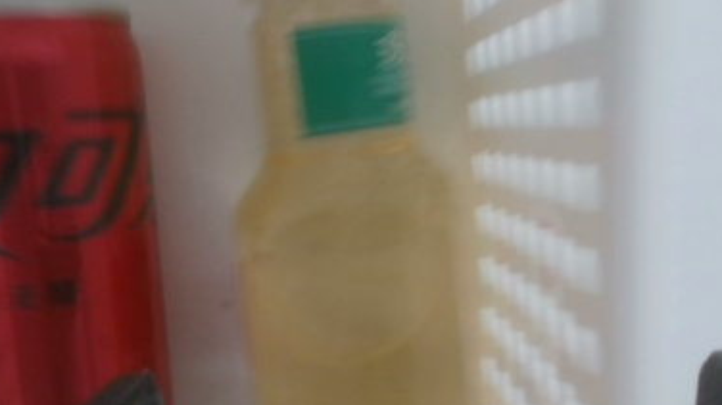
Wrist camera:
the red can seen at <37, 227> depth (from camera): 20.8 centimeters
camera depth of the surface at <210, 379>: 26.1 centimeters
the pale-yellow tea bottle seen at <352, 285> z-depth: 20.9 centimeters
